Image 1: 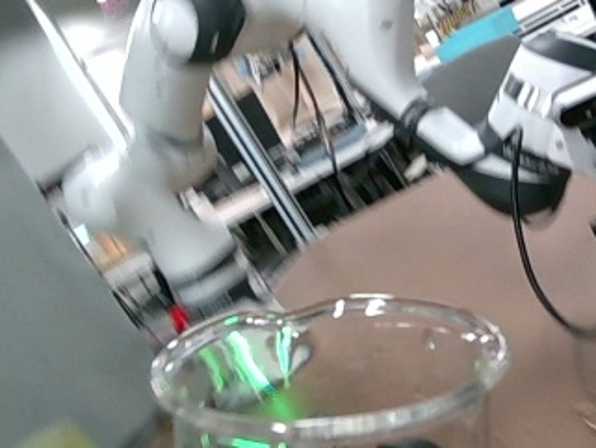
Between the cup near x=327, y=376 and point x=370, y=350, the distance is 10 mm.
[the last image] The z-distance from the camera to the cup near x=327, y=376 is 138 mm.
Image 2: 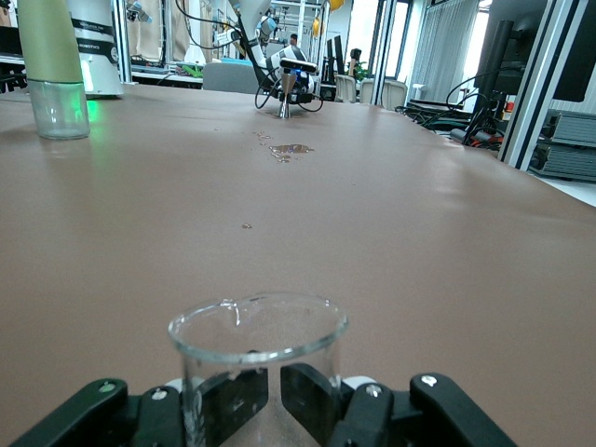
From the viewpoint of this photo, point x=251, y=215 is 356 mm away.
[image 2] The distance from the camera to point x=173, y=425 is 103 mm.
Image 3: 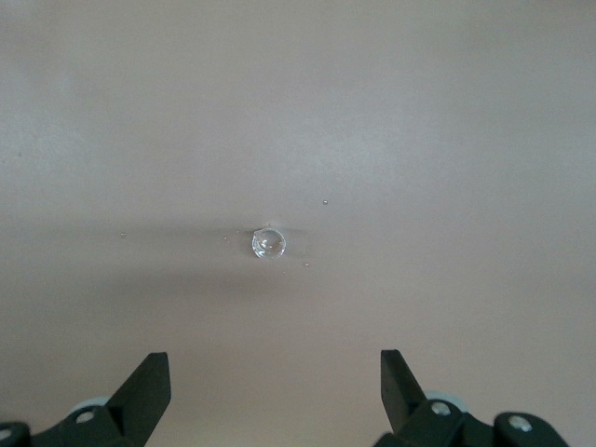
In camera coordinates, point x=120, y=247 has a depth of 607 mm.
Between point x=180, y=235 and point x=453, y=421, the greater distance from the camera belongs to point x=180, y=235.
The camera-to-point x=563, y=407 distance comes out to 688 mm.
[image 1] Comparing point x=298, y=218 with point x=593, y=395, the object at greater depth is point x=298, y=218.
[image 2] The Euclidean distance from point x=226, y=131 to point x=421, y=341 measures 655 mm.
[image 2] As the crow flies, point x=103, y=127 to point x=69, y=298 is 558 mm.
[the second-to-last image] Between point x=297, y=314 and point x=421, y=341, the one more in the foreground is point x=297, y=314.
